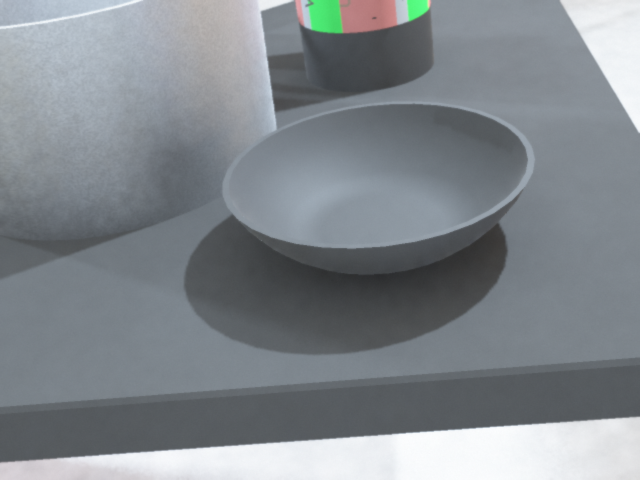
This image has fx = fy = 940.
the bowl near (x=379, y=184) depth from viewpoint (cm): 48.4
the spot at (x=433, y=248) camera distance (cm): 38.1
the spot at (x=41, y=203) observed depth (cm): 47.7
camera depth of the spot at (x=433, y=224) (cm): 44.6
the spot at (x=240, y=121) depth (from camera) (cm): 50.4
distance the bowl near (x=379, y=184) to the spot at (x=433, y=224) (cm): 5.0
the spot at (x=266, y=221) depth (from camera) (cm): 44.4
